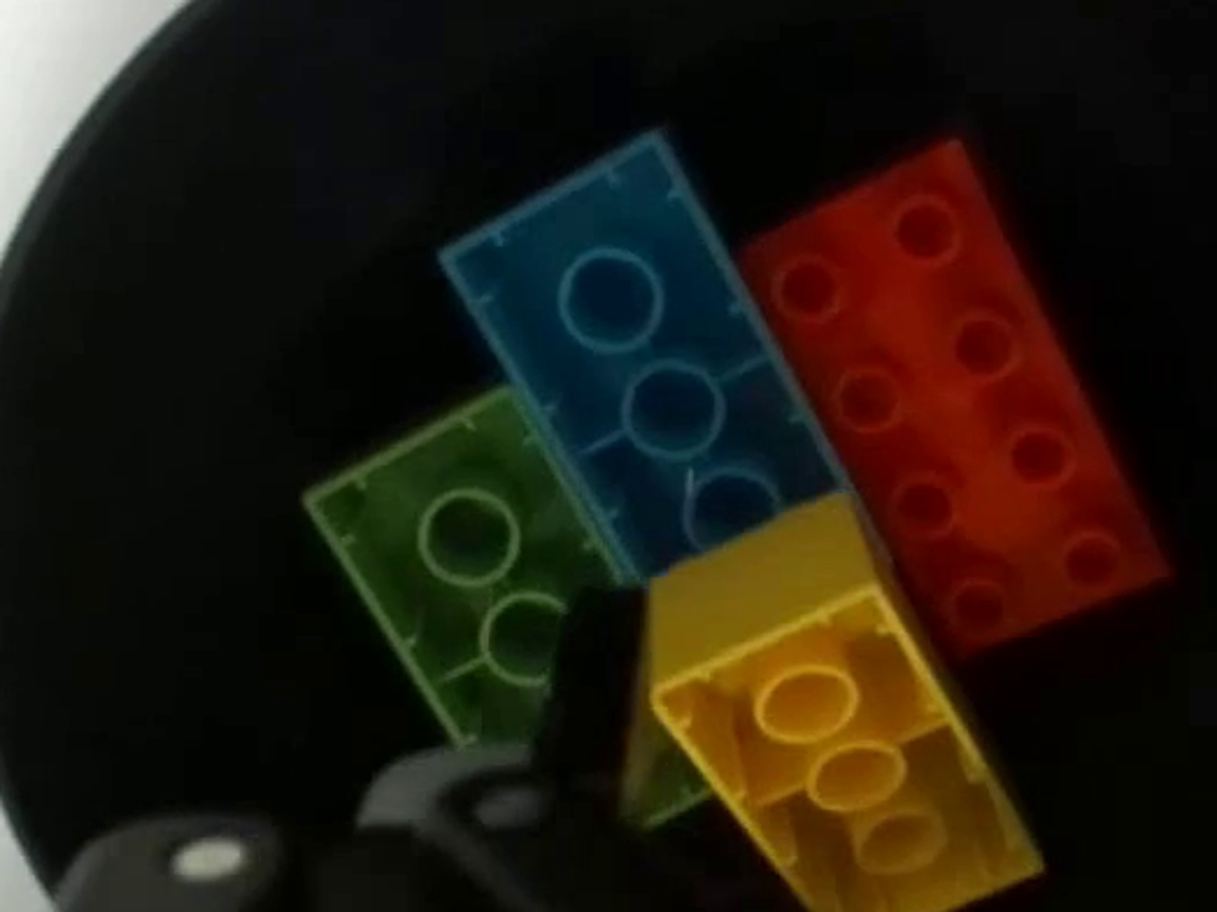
Q1. Is a rightward sweep from the image centre the one that risks meeting the yellow block located at <808, 713>?
A1. Yes.

Q2. If the arm must stay on the far side of the red block located at <883, 275> from the blue block located at <592, 275>, which side of the red block located at <883, 275> should it be on, left or right?
A2. Right.

Q3. A speaker who always confuses left and right asks for 'the left one' of the blue block located at <592, 275> and the yellow block located at <808, 713> in this picture. Which do they actually want, the yellow block located at <808, 713> or the blue block located at <592, 275>?
A3. The yellow block.

